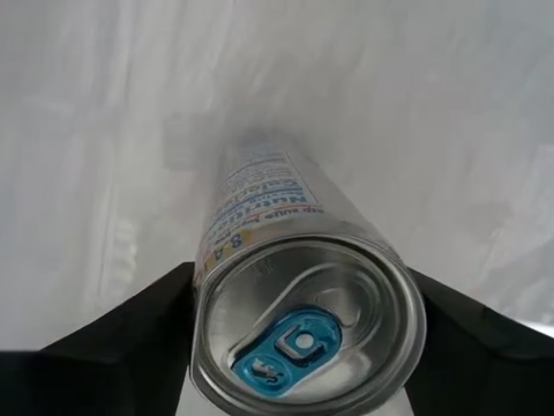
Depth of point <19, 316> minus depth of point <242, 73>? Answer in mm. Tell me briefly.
Taking point <242, 73> as the reference, point <19, 316> is farther away by 29 mm.
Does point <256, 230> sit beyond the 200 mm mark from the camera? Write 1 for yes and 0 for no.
0
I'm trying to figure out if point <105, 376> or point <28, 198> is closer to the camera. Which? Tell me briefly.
In the depth comparison of point <105, 376> and point <28, 198>, the closer one is point <105, 376>.
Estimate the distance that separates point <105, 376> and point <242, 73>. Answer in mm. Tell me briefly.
Going straight from point <105, 376> to point <242, 73> covers 163 mm.
